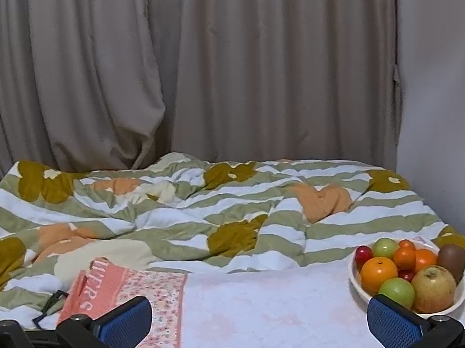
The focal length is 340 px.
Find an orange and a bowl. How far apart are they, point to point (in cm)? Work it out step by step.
Orange: at (380, 269), depth ≈ 47.8 cm
Bowl: at (460, 291), depth ≈ 45.3 cm
Offset across the image ≈ 14.1 cm
Depth offset = 47.8 − 45.3 = 2.5 cm
Total distance = √(offset across the image² + depth offset²) = √(14.1² + 2.5²) = 14.3 cm
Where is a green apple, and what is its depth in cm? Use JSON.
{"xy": [398, 289], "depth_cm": 43.4}
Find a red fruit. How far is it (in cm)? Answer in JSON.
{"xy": [362, 253], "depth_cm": 52.3}
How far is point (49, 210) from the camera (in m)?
1.001
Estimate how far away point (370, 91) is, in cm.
151.6
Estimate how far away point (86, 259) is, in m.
0.827
